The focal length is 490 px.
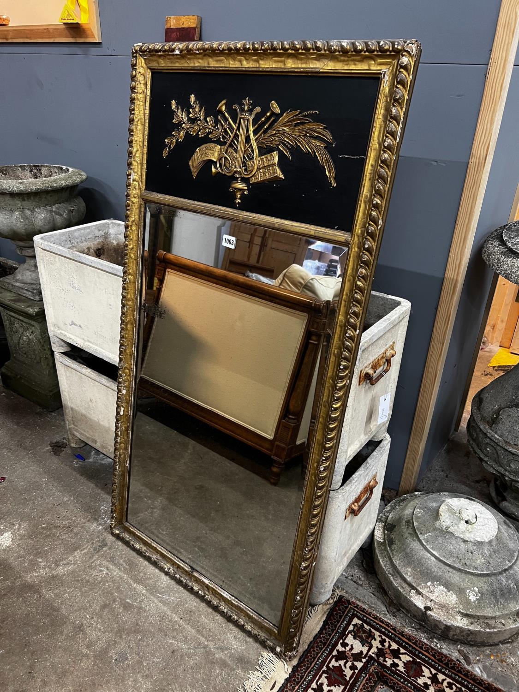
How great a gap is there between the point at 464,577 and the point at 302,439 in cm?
79

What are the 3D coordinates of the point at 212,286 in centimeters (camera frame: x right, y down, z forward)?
(-14, -18, 146)

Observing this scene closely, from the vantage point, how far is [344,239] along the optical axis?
1.14 metres

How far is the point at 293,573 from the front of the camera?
4.73 ft

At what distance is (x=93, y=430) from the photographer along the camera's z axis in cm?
216

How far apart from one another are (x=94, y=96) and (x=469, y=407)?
262cm

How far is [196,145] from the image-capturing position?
1326mm

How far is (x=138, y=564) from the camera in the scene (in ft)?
5.90

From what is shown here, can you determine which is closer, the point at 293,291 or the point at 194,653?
the point at 293,291

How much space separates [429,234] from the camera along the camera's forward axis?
1678mm

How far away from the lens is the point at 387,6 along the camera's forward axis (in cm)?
149

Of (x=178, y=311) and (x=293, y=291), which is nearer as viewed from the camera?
(x=293, y=291)

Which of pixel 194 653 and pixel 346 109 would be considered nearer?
pixel 346 109

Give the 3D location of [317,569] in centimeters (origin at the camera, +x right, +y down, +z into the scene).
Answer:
(19, 72, 158)

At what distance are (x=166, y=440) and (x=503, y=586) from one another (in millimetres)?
1214

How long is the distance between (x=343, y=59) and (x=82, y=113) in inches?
71.7

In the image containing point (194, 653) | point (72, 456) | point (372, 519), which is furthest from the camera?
point (72, 456)

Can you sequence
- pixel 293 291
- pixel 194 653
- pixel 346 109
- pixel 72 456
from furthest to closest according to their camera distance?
pixel 72 456
pixel 194 653
pixel 293 291
pixel 346 109

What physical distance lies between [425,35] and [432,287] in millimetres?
775

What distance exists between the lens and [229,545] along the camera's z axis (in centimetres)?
164

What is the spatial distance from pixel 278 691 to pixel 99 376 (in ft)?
4.11

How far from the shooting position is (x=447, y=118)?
5.02ft

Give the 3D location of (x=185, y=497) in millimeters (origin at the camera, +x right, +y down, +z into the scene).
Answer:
(-258, 524, 1711)
